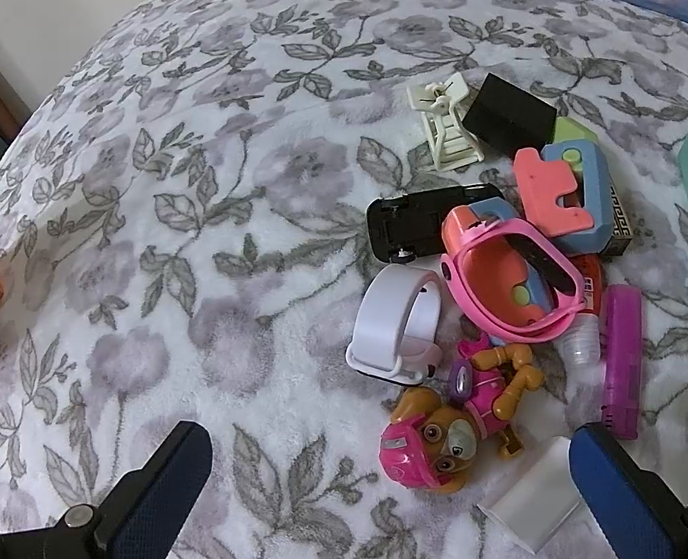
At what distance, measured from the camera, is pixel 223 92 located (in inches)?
13.59

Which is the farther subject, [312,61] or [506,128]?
[312,61]

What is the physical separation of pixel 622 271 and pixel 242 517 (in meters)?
0.245

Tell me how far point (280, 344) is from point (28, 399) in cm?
21.4

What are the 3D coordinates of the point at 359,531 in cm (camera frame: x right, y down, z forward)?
(0.5, 11.7, 17.2)

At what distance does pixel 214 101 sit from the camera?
340mm

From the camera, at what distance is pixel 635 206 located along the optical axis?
0.715 feet

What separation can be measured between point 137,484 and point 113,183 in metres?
0.316

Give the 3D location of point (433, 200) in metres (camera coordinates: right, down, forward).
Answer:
(0.045, -0.041, 0.212)

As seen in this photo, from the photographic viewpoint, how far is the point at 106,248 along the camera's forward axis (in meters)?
0.287

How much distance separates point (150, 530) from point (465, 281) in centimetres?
14.4

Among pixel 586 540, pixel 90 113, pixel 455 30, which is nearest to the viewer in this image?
pixel 586 540

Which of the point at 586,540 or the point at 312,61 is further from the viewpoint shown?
the point at 312,61

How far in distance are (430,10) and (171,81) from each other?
0.269 m

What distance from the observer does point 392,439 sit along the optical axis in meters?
0.163

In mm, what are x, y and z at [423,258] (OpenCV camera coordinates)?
(43, -12, 227)

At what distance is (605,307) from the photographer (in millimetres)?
194

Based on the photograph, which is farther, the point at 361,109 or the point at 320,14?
the point at 320,14

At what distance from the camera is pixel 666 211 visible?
0.694ft

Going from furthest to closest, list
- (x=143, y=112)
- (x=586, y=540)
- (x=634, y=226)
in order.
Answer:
(x=143, y=112)
(x=634, y=226)
(x=586, y=540)

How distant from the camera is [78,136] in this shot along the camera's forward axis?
0.382 metres

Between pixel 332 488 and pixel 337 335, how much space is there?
78mm

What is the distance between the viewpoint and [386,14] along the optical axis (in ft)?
1.183
